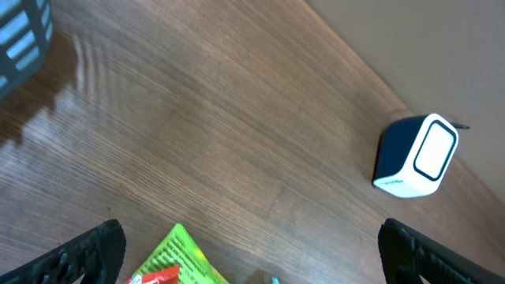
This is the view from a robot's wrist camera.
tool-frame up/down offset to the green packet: 12.0 centimeters down
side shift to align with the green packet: 6.8 centimeters left
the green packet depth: 23.3 centimeters
